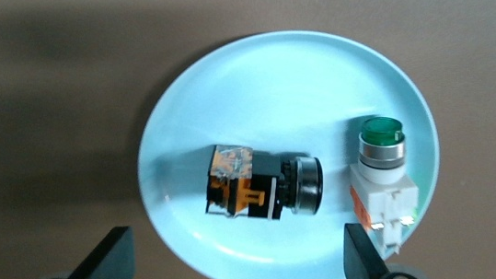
1. Is the orange switch at 263,187 at a distance of less than 20 mm from the tips of the gripper fingers? (yes/no)
No.
